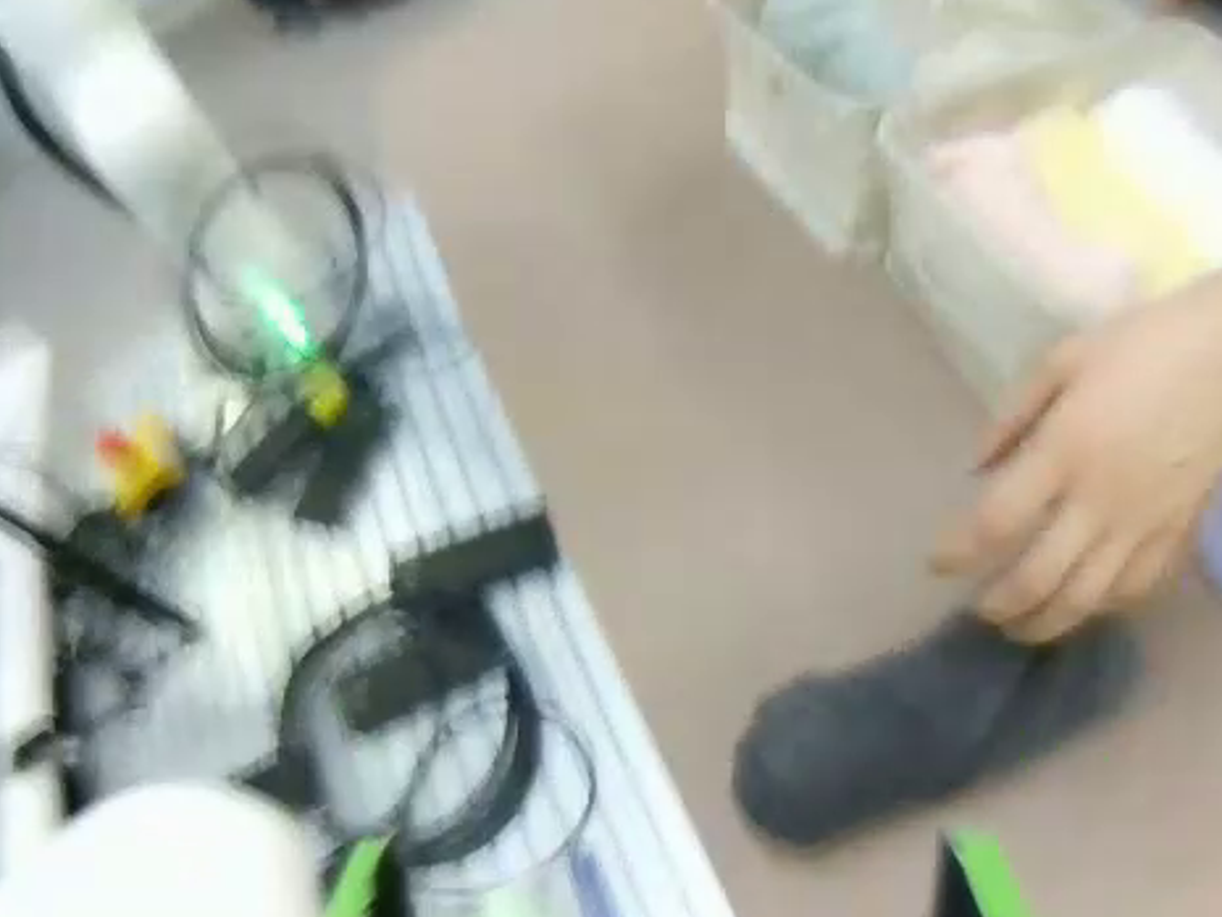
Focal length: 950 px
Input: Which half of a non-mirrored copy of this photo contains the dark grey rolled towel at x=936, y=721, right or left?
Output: right
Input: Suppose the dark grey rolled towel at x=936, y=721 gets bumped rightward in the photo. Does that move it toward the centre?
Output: no
